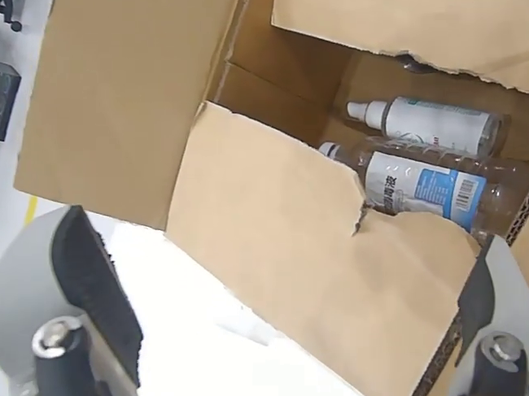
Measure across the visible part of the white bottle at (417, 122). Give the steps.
Actual size ≈ 14.4 cm
Endpoints: (347, 109), (504, 138)
Size in pixels = sqrt((504 - 347)^2 + (138 - 109)^2) = 160 px
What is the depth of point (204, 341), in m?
0.53
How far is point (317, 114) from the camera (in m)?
0.39
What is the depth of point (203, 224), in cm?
29.6
